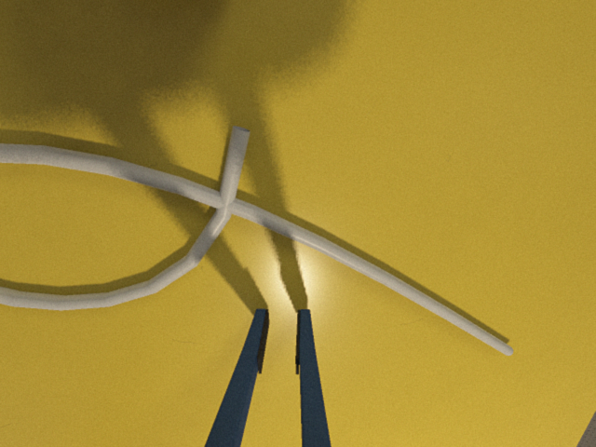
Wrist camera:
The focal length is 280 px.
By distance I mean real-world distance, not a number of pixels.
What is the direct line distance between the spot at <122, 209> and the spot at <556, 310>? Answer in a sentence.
Going straight from the spot at <122, 209> to the spot at <556, 310> covers 25.0 cm.
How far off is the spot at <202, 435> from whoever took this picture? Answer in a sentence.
The z-distance from the camera to the spot at <202, 435> is 19.3 cm.
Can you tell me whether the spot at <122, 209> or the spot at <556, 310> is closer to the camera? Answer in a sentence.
From the camera's viewpoint, the closer of the spot at <122, 209> and the spot at <556, 310> is the spot at <122, 209>.
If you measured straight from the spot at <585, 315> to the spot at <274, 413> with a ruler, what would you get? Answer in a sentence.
Between the spot at <585, 315> and the spot at <274, 413>, the distance is 21.5 cm.
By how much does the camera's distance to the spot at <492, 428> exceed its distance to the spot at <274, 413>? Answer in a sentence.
With the spot at <274, 413> set to zero depth, the spot at <492, 428> sits at 5.0 cm.
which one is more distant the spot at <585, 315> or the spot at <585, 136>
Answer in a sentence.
Of the two, the spot at <585, 315> and the spot at <585, 136>, the farther is the spot at <585, 315>.
